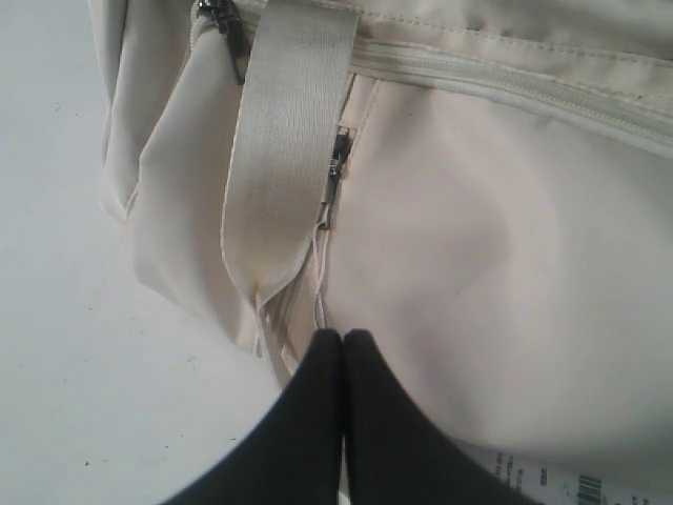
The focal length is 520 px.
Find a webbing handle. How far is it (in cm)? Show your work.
Location: (285, 137)
Edge pixels: (232, 147), (328, 168)
Apparent size = sqrt((328 - 232)^2 + (168 - 147)^2) = 98 px
True size ≈ 3.7 cm
Distance from the camera = focal length * true size / apparent size = 520 * 3.7 / 98 = 19.6 cm
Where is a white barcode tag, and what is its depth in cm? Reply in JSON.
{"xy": [557, 480], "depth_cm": 18.6}
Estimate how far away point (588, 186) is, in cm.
16.8
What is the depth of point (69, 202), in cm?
34.4
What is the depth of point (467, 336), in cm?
18.6
